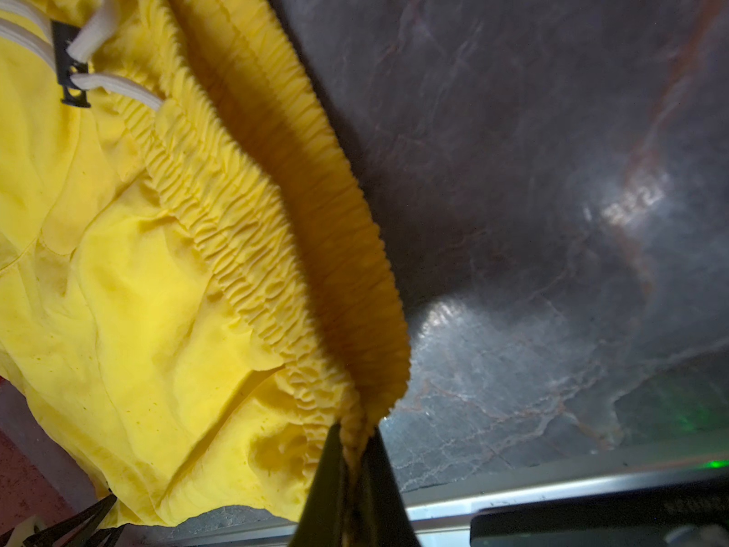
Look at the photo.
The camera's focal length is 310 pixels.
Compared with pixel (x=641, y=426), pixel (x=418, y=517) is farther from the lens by 6 centimeters.
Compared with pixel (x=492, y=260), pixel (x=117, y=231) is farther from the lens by 4 centimeters.
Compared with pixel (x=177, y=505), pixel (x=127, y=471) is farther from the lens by 4 centimeters.
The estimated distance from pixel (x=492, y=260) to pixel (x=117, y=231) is 18 centimeters.
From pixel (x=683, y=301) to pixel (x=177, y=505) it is 34 centimeters.
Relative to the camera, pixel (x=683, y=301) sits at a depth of 9 centimeters.
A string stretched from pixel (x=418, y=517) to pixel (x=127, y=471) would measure 29 centimeters.
